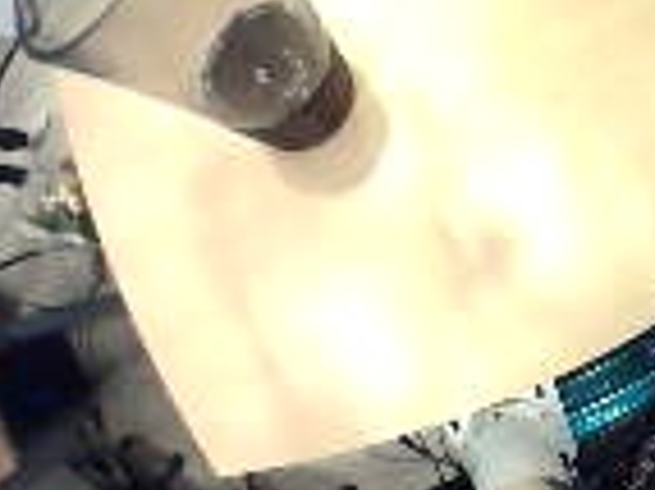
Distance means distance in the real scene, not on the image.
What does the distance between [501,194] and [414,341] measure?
166mm

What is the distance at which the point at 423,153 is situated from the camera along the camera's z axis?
31.5cm

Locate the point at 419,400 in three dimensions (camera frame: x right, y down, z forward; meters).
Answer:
(0.097, 0.165, 0.334)

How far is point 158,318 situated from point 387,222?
1.054 ft

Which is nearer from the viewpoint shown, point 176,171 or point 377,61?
point 377,61

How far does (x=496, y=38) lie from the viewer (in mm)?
284

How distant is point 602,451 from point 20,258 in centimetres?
189.1

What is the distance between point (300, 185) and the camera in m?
0.352

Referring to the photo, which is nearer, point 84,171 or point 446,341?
point 446,341

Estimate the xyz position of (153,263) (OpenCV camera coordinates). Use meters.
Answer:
(-0.226, 0.022, 0.416)

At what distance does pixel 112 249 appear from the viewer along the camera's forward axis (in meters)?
0.437

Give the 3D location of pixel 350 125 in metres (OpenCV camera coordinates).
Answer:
(0.023, -0.120, 0.333)

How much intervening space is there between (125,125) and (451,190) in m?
0.420

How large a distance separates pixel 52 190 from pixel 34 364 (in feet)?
3.520

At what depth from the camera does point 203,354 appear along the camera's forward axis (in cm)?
40.5

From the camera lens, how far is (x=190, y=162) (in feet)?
1.275

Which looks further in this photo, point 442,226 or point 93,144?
point 93,144

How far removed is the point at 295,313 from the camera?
365mm

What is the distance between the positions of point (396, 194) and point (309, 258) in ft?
0.362

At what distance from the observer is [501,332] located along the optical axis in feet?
1.002

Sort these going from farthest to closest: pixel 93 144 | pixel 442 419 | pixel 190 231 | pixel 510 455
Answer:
pixel 93 144, pixel 190 231, pixel 442 419, pixel 510 455

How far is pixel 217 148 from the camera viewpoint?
1.237 feet

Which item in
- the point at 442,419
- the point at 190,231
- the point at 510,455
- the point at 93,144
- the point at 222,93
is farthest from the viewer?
the point at 93,144
